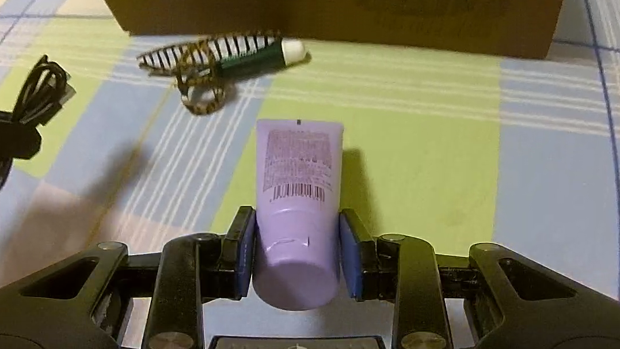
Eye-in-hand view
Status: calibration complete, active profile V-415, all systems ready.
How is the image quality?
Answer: Slightly soft and grainy
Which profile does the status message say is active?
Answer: V-415
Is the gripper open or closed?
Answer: The gripper's jaws are closed around an object.
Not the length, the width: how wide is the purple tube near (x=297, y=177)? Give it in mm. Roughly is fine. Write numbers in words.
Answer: Twenty-six millimetres.
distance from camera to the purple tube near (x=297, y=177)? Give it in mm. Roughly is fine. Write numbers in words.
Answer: One hundred forty millimetres.
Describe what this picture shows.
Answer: A black gripper is around a light purple tube on a checked cloth, with a hair clip, a green and white stick-like item, a black cable and part of a brown box nearby.
